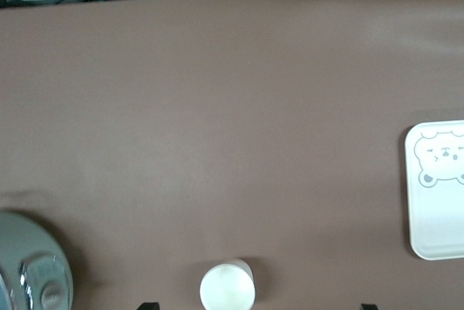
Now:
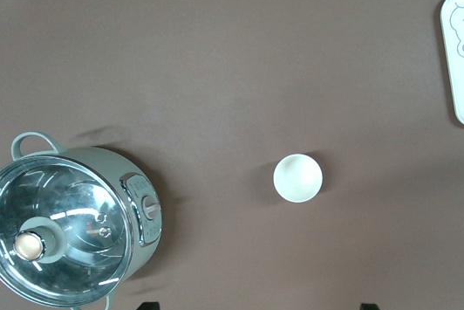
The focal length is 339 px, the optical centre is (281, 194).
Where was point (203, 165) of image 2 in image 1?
[133, 250]
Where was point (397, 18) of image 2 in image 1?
[362, 136]
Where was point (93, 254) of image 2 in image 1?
out of view
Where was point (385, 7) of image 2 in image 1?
[352, 123]
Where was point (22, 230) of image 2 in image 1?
out of view
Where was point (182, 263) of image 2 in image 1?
out of view
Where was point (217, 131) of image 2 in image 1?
[155, 217]
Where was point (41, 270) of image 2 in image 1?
out of view
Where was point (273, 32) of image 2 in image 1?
[233, 126]
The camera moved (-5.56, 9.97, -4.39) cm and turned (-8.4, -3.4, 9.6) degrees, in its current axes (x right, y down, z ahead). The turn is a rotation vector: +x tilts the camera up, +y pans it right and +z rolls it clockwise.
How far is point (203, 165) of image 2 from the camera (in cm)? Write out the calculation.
Same point in image 1: (133, 250)
Lens distortion: small
Corrected for the turn = (133, 250) rotated by (8.4, 3.4, -9.6) degrees = (165, 221)
Parallax in y = 221 - 165 = 56 px
Pixels from centre = 221 - 194 = 27 px
Depth = (focal length · move down - pixels from centre · move ahead) / parallax = (339 · 9.97 - 27 · (-4.39)) / 56 = (3379.83 - (-118.53)) / 56 = 3498.36 / 56 = 62.5 cm
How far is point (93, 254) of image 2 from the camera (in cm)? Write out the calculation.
Same point in image 1: out of view, so can't triangulate
Depth by eye ≈ 56.9 cm
